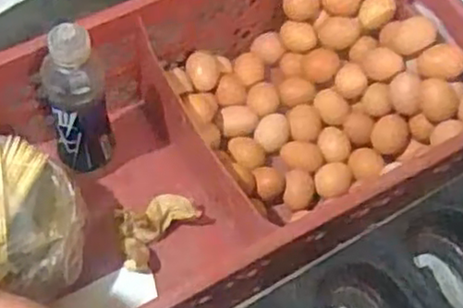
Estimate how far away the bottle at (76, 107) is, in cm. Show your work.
Opposite edges: (57, 24), (97, 169)
True size ≈ 16.4 cm
Size in the image = √((97 - 57)² + (169 - 24)²) = 150 px
Focal length ≈ 700 px
Distance from the camera = focal length × true size / size in the image = 700 × 16.4 / 150 = 76.5 cm
